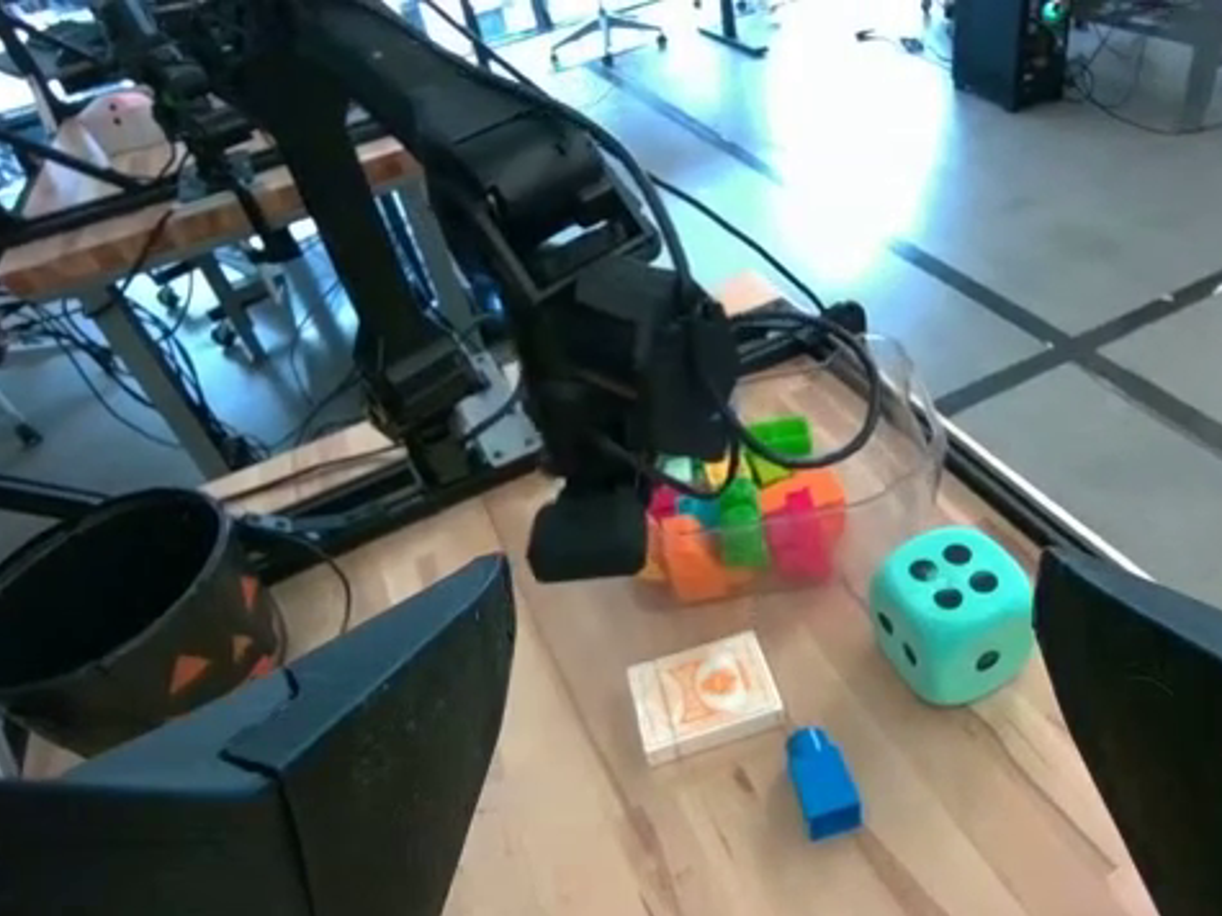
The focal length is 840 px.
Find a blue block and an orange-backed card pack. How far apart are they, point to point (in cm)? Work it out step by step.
Blue block: pixel (832, 809), depth ~ 46.6 cm
Orange-backed card pack: pixel (706, 690), depth ~ 55.1 cm
Offset across the image ~ 8.3 cm
Depth offset = 55.1 - 46.6 = 8.5 cm
Straight-line distance = sqrt(offset across the image**2 + depth offset**2) = sqrt(8.3**2 + 8.5**2) = 11.9 cm
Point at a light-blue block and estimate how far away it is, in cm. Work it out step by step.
Location: (953, 593)
Opposite edges: (903, 544), (1008, 684)
Span in the image = sqrt((1008 - 903)**2 + (684 - 544)**2) = 175 px
Real span ~ 10.9 cm
Depth = focal length * real span / span in the image = 840 * 10.9 / 175 = 52.3 cm
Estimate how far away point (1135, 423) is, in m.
1.98
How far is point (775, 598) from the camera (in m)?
0.62
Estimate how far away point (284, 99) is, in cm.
51.1
